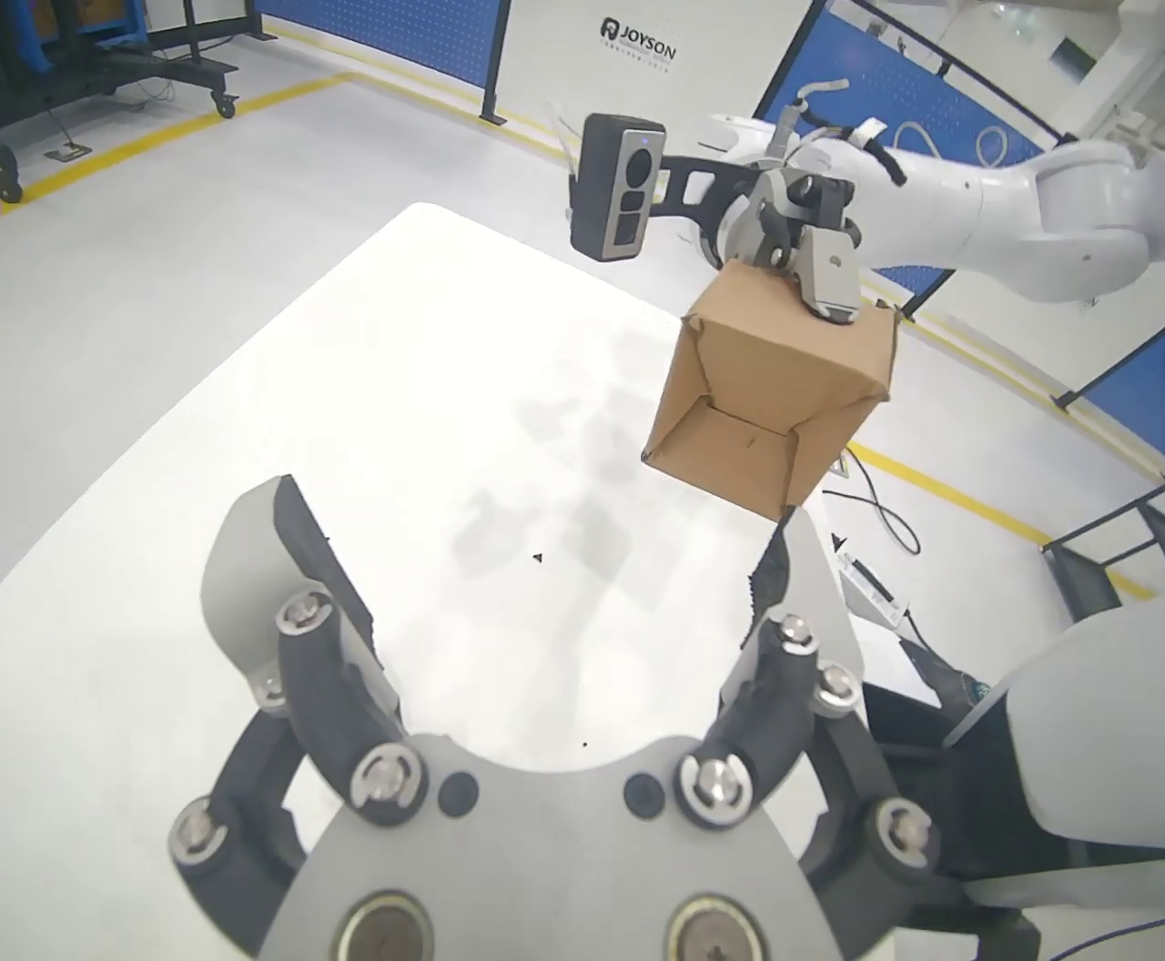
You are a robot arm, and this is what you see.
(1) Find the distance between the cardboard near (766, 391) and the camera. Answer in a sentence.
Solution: From the viewpoint of this photo, the cardboard near (766, 391) is 17.8 centimeters away.
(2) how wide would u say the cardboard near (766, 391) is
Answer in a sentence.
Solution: To fit around the cardboard near (766, 391), the fingers should spread 7.6 centimeters.
